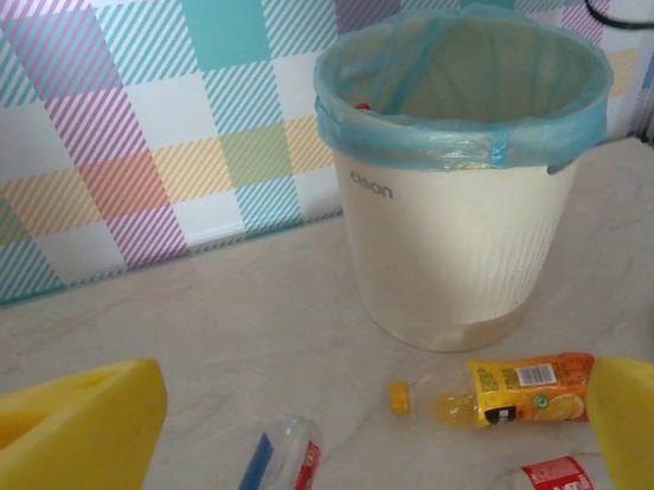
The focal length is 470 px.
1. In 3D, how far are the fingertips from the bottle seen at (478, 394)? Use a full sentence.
Measured at the fingertips, my distance to the bottle seen at (478, 394) is 37.3 centimeters.
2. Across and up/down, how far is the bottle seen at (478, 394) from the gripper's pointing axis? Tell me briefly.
The gripper should go 9.7 centimeters right and 27.0 centimeters down.
